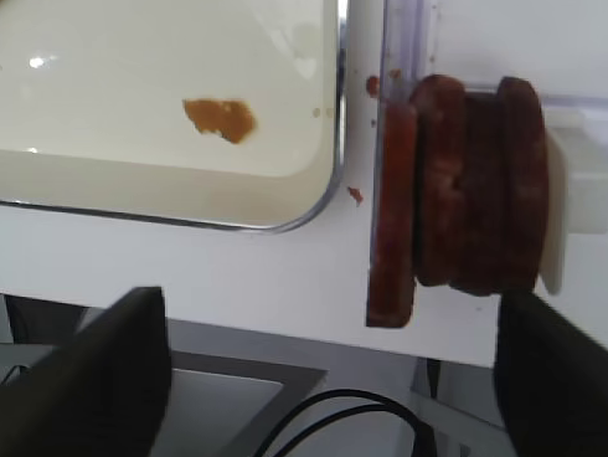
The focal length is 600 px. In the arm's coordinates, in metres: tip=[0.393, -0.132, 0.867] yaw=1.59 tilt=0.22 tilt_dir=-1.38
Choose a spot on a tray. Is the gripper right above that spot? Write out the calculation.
Tray: pixel (154, 0)
Where the gripper would land: (360, 251)
Gap right in the image ≈ -0.082 m
Gap up in the image ≈ 0.048 m
Image right, in the arm's axes = (cos(yaw), sin(yaw)) = (cos(1.59), sin(1.59)) = (-0.019, 1.000)
Image up, in the arm's axes = (-sin(yaw), cos(yaw)) = (-1.000, -0.019)
Move = gap right × image right + gap up × image up = -0.082 × (-0.019, 1.000) + 0.048 × (-1.000, -0.019) = (-0.046, -0.083) m
Target = tip + move = (0.393, -0.132) + (-0.046, -0.083) = (0.347, -0.215) m
Length of the move = √((-0.046)² + (-0.083)²) = 0.095 m
Lined up (within 0.02 m)? 0.095 ≥ 0.02, so no
